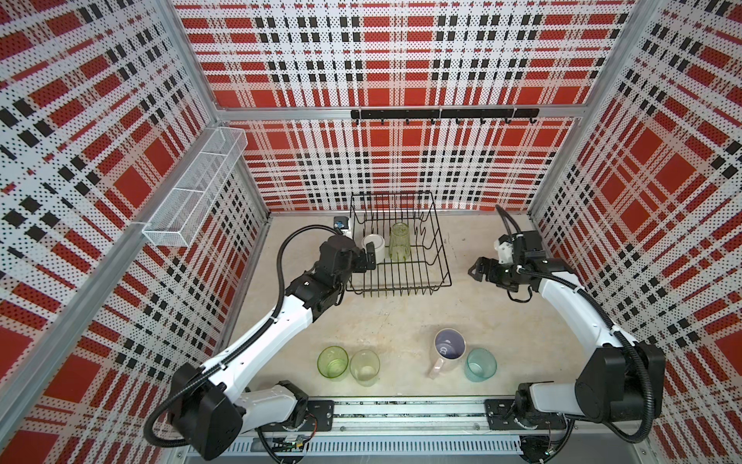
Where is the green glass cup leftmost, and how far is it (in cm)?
(333, 362), 83.1 cm
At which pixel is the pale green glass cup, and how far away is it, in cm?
(365, 360), 73.9 cm
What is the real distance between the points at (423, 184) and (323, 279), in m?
0.75
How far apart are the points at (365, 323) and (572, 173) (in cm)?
90.5
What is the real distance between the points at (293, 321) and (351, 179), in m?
0.78
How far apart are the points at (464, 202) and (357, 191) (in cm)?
47.8
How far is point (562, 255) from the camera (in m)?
1.08
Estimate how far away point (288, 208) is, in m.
1.28
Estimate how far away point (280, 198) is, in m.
1.22
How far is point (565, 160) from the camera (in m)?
1.02
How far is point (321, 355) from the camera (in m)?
0.77
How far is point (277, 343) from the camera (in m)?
0.48
